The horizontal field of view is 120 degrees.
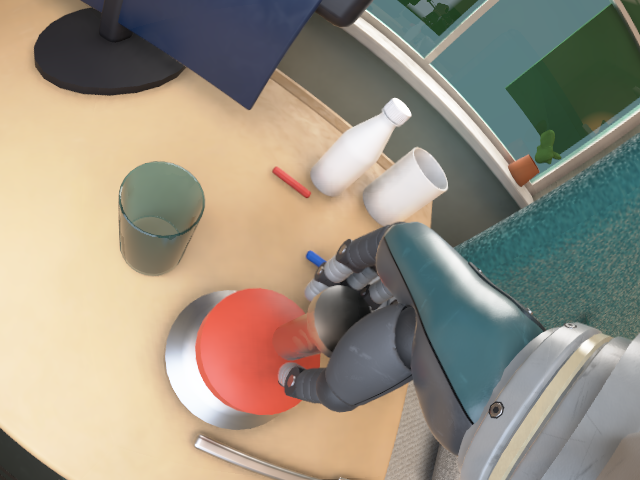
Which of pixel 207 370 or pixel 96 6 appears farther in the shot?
pixel 96 6

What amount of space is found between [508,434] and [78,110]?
430 mm

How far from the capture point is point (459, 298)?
0.08m

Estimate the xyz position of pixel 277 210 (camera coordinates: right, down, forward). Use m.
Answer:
(-0.051, -0.035, 0.360)

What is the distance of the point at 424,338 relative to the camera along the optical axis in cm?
8.1

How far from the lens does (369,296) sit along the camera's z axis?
0.20 metres

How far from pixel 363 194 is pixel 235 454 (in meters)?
0.39

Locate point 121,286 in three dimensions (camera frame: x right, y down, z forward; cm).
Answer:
(-17.2, 4.0, 22.3)

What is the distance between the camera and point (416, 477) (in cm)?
53.2

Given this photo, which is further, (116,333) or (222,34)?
(222,34)

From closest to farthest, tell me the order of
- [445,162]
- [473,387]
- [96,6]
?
[473,387], [96,6], [445,162]

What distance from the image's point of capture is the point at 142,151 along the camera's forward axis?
288 millimetres

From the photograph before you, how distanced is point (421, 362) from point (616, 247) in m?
0.59

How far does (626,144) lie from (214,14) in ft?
2.13

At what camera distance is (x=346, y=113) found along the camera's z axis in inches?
42.45

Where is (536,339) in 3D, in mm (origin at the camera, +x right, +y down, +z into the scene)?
(55, 25, 61)

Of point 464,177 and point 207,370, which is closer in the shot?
point 207,370

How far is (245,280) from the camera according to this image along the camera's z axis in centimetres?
29.7

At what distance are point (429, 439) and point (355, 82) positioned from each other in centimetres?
112.5

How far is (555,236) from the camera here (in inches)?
16.59

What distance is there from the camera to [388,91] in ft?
3.16

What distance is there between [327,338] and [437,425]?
6.0cm

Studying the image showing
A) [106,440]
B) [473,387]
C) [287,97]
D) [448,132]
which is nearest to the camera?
[473,387]
